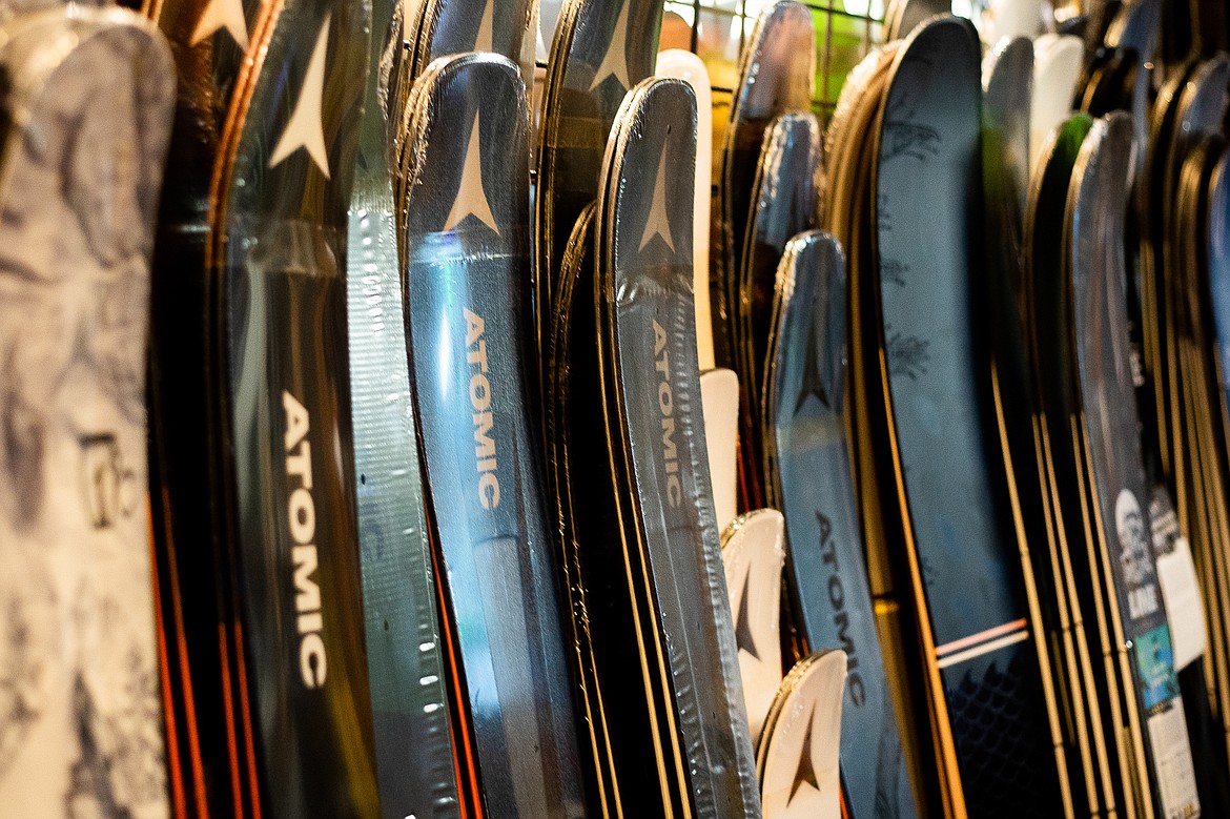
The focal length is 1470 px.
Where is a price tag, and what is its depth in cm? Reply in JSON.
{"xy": [1182, 602], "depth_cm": 144.3}
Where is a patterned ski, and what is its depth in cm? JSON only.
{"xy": [954, 435], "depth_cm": 129.9}
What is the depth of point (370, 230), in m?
0.895
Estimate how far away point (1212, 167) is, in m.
1.562
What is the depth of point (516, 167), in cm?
97.5
